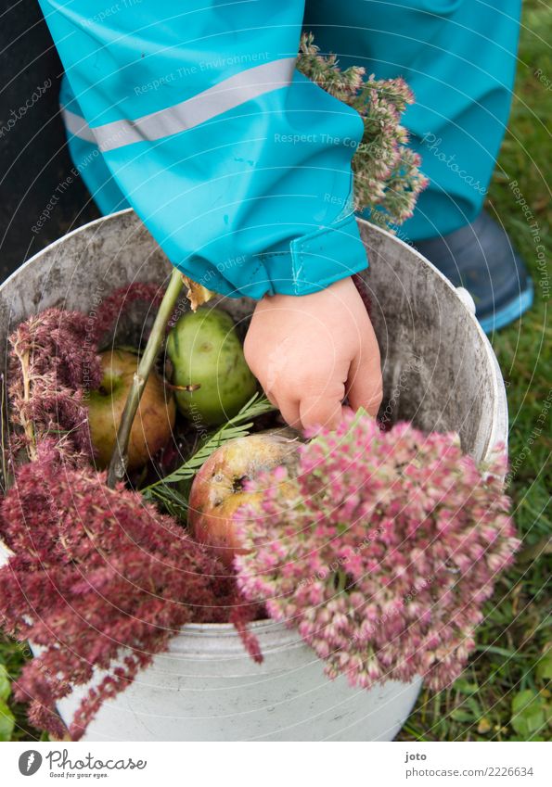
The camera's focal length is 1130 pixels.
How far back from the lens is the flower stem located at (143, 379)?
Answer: approx. 56.0 cm
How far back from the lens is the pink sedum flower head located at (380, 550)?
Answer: approx. 43.2 cm
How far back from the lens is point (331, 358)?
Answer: approx. 52.2 cm
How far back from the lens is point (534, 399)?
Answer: approx. 78.3 cm
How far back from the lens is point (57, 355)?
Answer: approx. 52.5 cm
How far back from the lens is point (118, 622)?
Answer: approx. 43.1 cm
